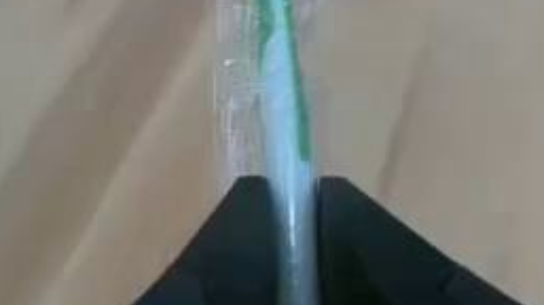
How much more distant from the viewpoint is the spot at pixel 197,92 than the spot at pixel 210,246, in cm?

18.3

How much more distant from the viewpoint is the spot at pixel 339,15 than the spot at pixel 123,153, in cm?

4.2

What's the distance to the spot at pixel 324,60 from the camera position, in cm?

27.7

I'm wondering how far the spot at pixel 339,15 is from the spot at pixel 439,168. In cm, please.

8.0

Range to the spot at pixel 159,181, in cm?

24.3

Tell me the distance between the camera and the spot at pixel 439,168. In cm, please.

25.4

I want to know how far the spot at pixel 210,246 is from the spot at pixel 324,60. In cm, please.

20.4

